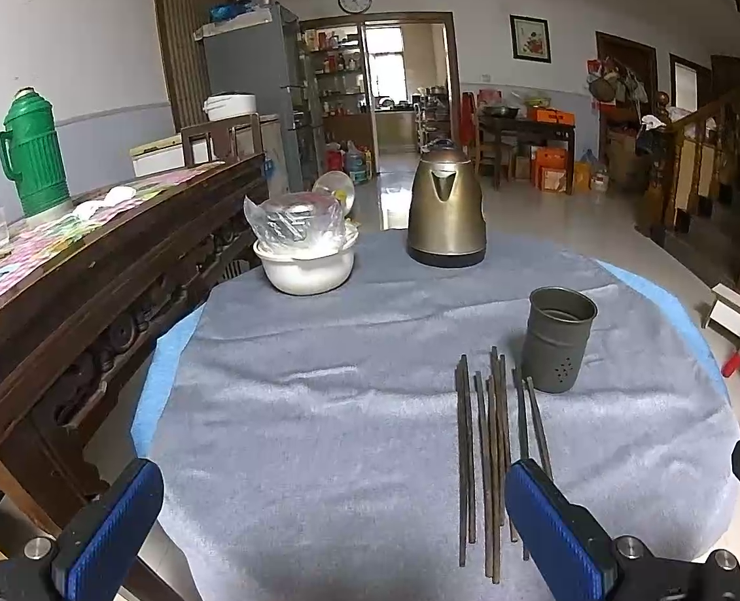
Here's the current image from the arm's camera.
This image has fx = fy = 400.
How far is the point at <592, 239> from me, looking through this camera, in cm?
258.2 centimetres.
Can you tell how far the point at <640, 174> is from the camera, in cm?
364.9 centimetres.
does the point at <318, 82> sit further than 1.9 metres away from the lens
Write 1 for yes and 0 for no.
1
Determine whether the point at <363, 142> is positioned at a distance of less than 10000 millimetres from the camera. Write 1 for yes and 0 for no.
1
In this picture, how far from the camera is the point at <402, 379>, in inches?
18.3 inches.
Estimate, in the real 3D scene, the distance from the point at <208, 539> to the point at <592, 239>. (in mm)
2972 millimetres.
